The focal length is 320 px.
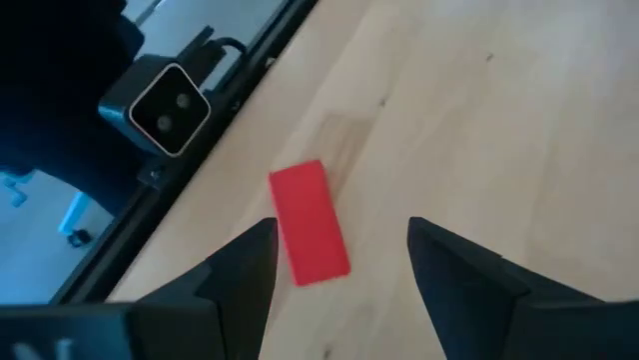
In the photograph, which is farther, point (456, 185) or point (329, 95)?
point (329, 95)

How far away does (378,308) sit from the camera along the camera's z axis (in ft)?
0.49

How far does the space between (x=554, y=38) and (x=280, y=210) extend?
20.4 centimetres

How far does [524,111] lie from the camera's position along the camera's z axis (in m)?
0.18

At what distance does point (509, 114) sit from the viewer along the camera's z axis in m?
0.18

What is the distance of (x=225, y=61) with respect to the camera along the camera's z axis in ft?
0.78

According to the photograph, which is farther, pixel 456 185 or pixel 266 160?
pixel 266 160

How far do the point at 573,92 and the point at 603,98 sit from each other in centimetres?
1.4

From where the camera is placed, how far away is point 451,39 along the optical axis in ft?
0.73

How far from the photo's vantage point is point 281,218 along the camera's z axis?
0.539 feet

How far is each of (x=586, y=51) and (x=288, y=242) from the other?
0.21 meters

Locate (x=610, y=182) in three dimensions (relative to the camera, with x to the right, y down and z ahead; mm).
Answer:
(141, 2, 156)

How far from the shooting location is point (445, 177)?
175mm

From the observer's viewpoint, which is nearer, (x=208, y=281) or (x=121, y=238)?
(x=208, y=281)

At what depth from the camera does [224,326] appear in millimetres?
58

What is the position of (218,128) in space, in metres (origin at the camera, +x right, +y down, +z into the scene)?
(-0.068, -0.034, 0.219)

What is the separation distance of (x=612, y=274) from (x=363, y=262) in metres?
0.11

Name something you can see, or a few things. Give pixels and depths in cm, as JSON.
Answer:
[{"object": "block", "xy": [311, 235], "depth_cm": 16.2}]
